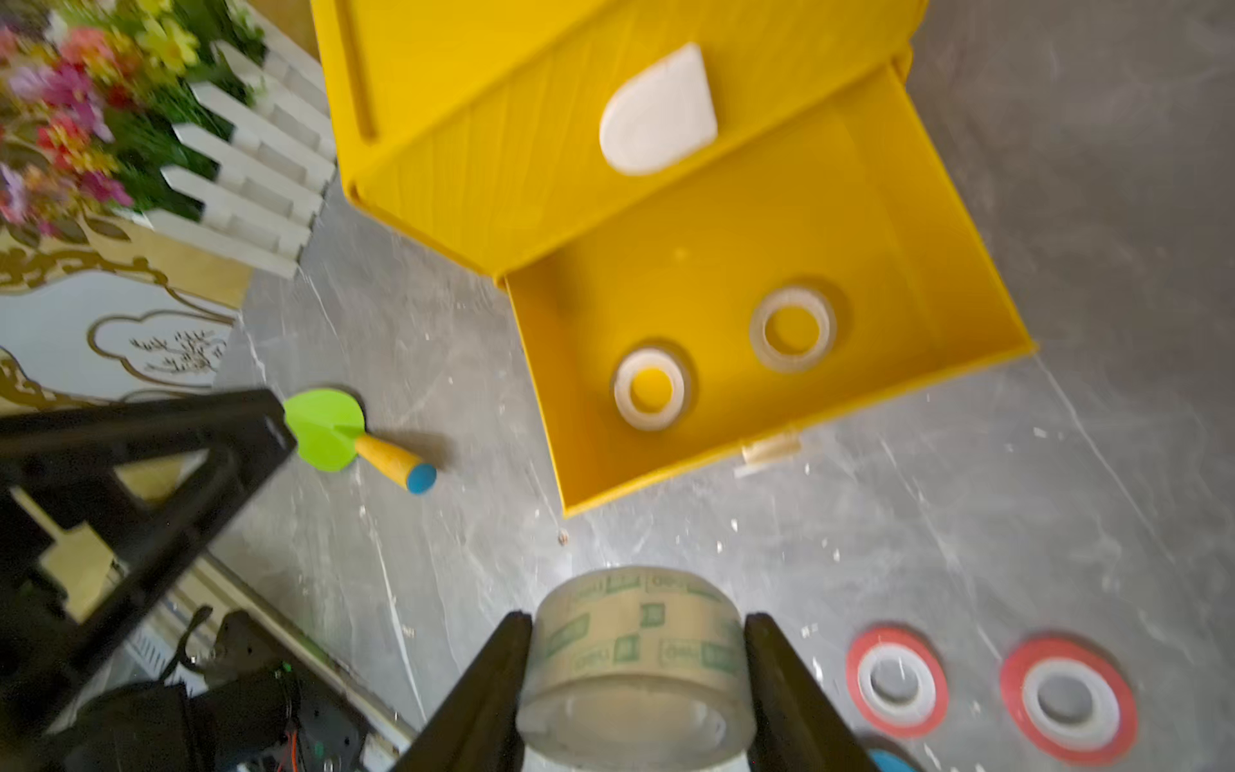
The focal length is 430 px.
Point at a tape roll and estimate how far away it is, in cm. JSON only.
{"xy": [637, 684], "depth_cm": 6.8}
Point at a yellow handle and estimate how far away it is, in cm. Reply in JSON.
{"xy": [396, 462], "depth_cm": 35.1}
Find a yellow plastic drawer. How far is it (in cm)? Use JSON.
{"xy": [830, 207], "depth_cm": 22.4}
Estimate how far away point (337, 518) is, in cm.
40.8
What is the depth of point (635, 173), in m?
0.153
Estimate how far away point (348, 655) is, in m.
0.382
